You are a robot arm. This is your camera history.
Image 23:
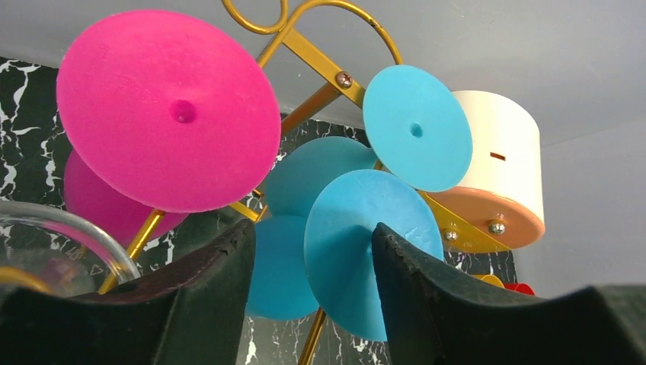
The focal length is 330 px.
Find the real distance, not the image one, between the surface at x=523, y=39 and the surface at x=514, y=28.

35 millimeters

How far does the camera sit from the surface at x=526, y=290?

562 millimeters

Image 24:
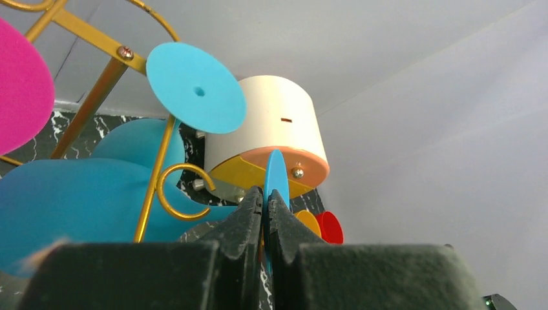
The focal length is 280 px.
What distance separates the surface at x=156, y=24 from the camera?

376 millimeters

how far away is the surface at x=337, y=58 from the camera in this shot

655 millimeters

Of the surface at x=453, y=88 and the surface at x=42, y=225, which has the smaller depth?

the surface at x=42, y=225

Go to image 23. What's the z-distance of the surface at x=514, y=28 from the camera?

402 millimeters

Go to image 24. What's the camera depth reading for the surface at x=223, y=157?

481 millimeters

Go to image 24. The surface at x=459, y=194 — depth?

773 millimeters

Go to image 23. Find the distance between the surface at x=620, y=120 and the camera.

706 millimeters

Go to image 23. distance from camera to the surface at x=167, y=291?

67 millimeters

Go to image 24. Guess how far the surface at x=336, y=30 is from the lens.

546 millimeters

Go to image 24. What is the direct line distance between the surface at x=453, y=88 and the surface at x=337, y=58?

374 millimeters

